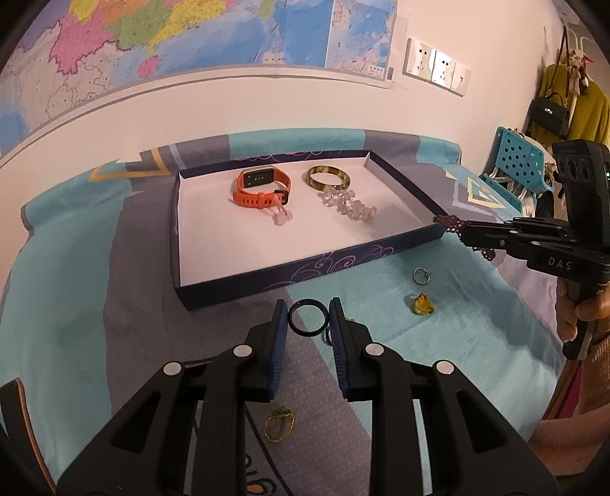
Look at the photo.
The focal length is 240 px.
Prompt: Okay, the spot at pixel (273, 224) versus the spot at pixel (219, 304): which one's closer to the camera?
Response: the spot at pixel (219, 304)

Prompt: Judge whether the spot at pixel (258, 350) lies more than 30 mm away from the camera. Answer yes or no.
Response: yes

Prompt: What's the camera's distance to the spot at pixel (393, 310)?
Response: 186 mm

